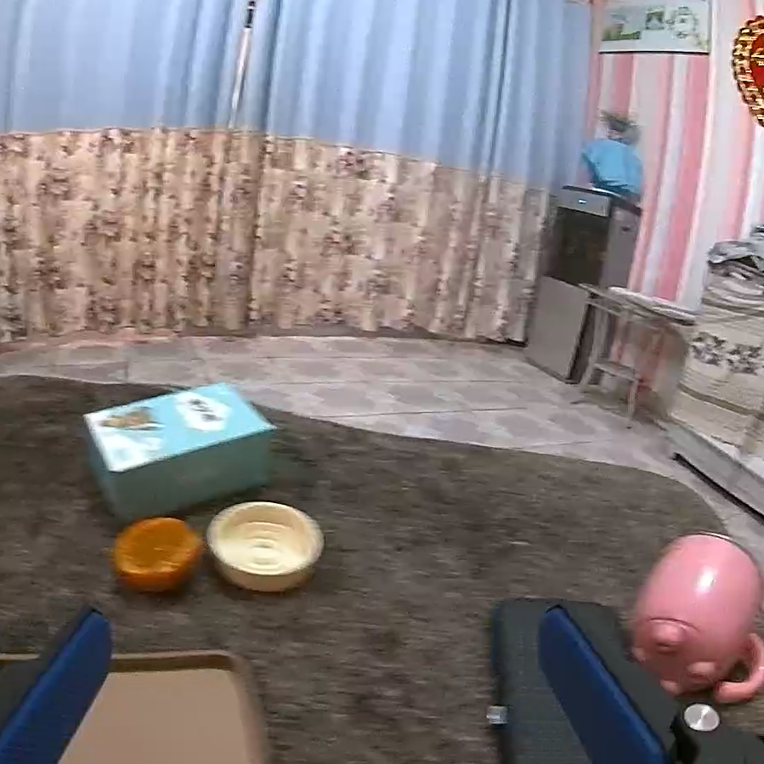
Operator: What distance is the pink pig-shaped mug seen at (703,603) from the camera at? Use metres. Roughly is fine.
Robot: 0.21 m, roughly.
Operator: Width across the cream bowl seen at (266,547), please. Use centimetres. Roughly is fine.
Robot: Looks like 7 cm.
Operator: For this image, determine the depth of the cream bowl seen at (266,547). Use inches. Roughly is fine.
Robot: The camera is 12 in from the cream bowl seen at (266,547).
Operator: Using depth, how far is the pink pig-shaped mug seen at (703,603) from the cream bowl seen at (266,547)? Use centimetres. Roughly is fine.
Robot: Around 25 cm, point to point.
